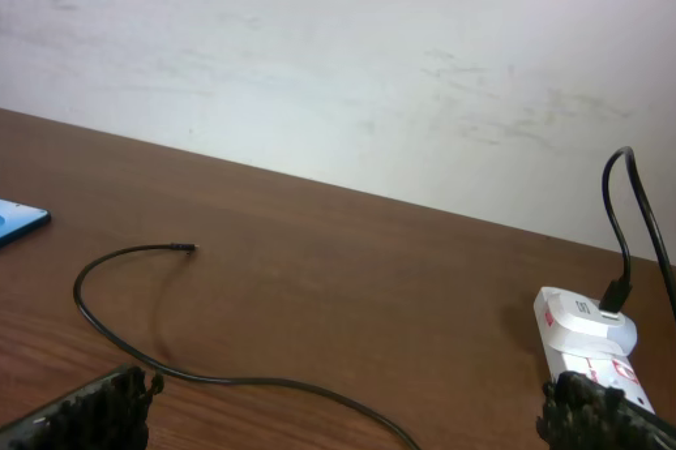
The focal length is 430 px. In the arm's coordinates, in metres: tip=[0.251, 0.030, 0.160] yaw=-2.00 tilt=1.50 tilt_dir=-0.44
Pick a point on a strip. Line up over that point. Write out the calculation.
Strip: at (600, 368)
Where the gripper would land: below the image
Error right in the image ≈ 0.223 m
Error up in the image ≈ 0.179 m
Image right, in the arm's axes = (cos(yaw), sin(yaw)) = (cos(-2.00), sin(-2.00)) = (-0.416, -0.909)
Image up, in the arm's axes = (-sin(yaw), cos(yaw)) = (0.909, -0.416)
Move = error right × image right + error up × image up = 0.223 × (-0.416, -0.909) + 0.179 × (0.909, -0.416) = (0.070, -0.277) m
Goal = tip + move = (0.251, 0.030) + (0.070, -0.277) = (0.321, -0.247) m
Distance to move = √(0.070² + (-0.277)²) = 0.286 m
Lined up already (within 0.02 m)? 0.286 ≥ 0.02, so no
